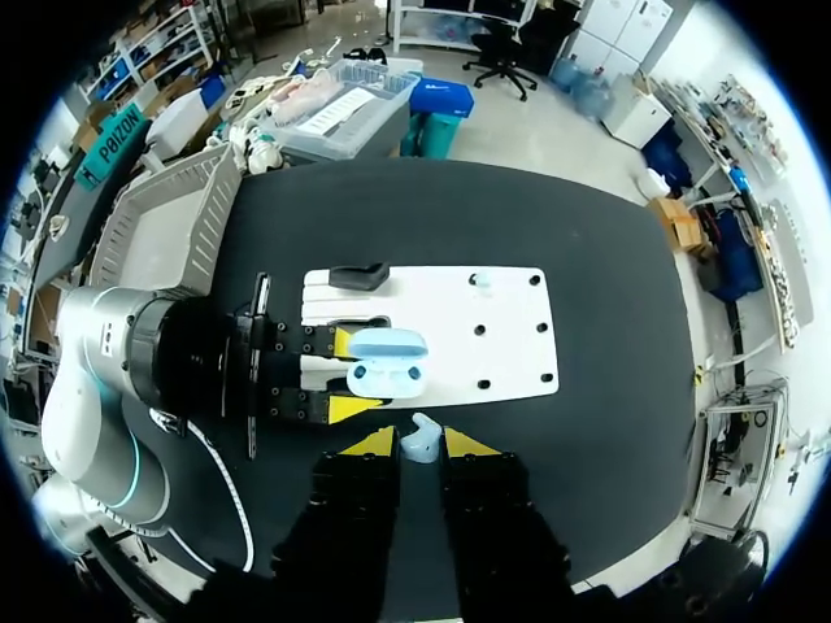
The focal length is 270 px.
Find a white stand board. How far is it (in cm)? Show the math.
Position in the image: (434, 301)
Endpoints: (427, 266), (432, 405)
Size in pixels = sqrt((432 - 427)**2 + (405 - 266)**2) = 139 px
Physical size ~ 15.8 cm
Depth = focal length * physical size / size in pixels = 270 * 15.8 / 139 = 30.7 cm
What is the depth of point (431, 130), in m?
1.028
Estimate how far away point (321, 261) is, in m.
0.317
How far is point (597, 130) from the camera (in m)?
1.578
